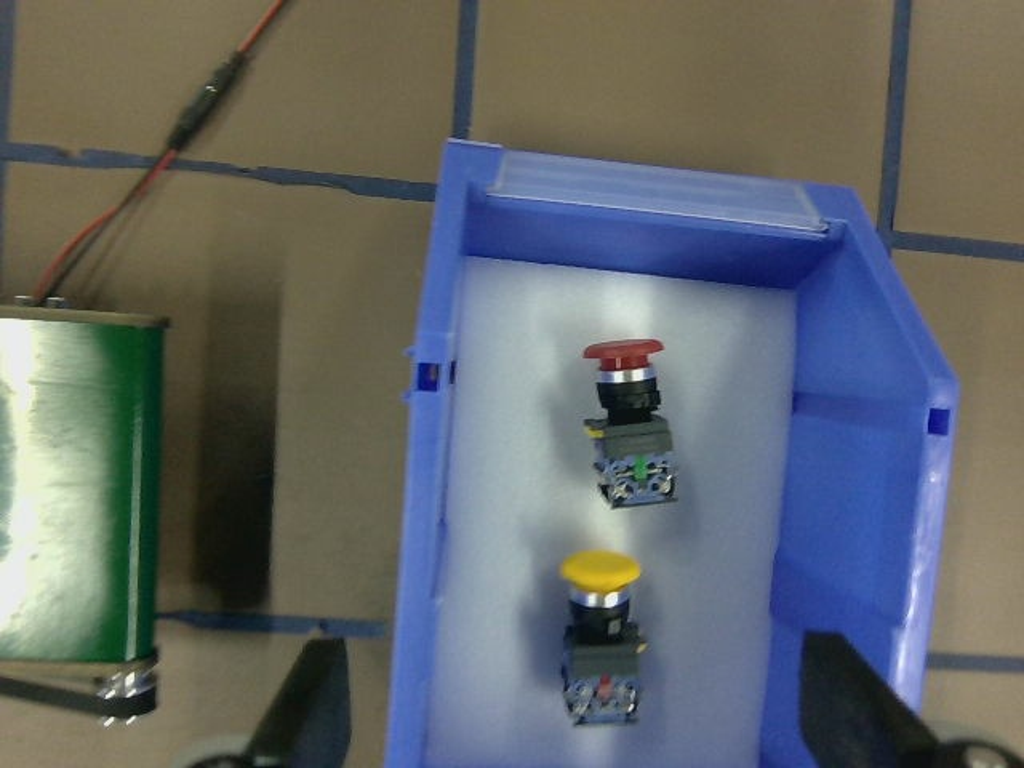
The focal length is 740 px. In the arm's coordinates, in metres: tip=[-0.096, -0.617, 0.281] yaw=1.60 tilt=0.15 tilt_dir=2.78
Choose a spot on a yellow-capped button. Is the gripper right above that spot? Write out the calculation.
Yellow-capped button: pixel (605, 632)
Going straight down, the gripper lands at: (514, 501)
Offset right in the image ≈ 0.043 m
Offset up in the image ≈ -0.063 m
Image right, in the arm's axes = (cos(yaw), sin(yaw)) = (cos(1.60), sin(1.60)) = (-0.029, 1.000)
Image up, in the arm's axes = (-sin(yaw), cos(yaw)) = (-1.000, -0.029)
Move = offset right * image right + offset up * image up = 0.043 * (-0.029, 1.000) + (-0.063) * (-1.000, -0.029) = (0.062, 0.045) m
New position = tip + move = (-0.096, -0.617) + (0.062, 0.045) = (-0.034, -0.572) m
Length of the move = sqrt(0.062^2 + 0.045^2) = 0.077 m
Lined up (within 0.02 m)? 0.077 >= 0.02, so no
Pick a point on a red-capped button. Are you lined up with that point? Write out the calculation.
Red-capped button: pixel (628, 418)
Going straight down, the gripper lands at: (514, 501)
Offset right in the image ≈ 0.055 m
Offset up in the image ≈ 0.044 m
Image right, in the arm's axes = (cos(yaw), sin(yaw)) = (cos(1.60), sin(1.60)) = (-0.029, 1.000)
Image up, in the arm's axes = (-sin(yaw), cos(yaw)) = (-1.000, -0.029)
Move = offset right * image right + offset up * image up = 0.055 * (-0.029, 1.000) + 0.044 * (-1.000, -0.029) = (-0.046, 0.054) m
New position = tip + move = (-0.096, -0.617) + (-0.046, 0.054) = (-0.142, -0.563) m
Length of the move = sqrt((-0.046)^2 + 0.054^2) = 0.071 m
Lined up (within 0.02 m)? 0.071 >= 0.02, so no
